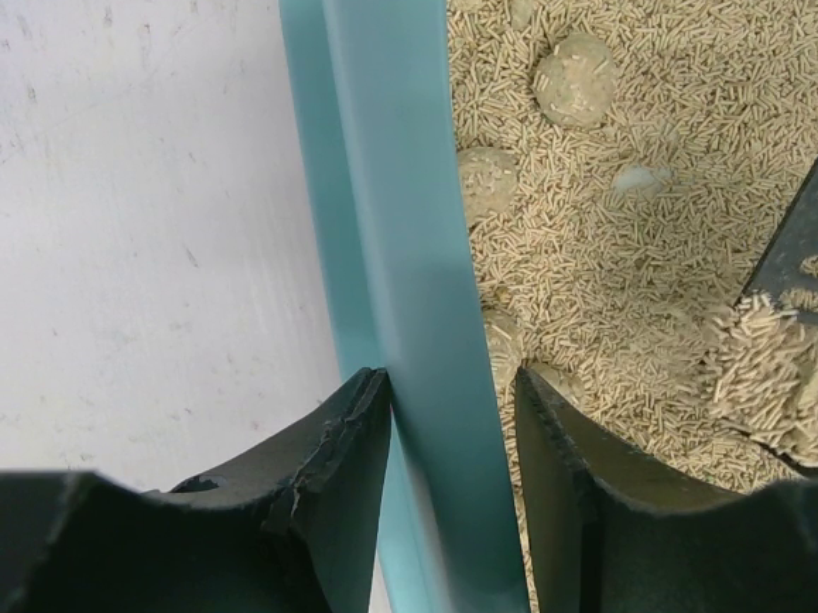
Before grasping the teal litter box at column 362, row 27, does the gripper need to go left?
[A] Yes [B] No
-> [A]
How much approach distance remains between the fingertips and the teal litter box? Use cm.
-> 1.0 cm
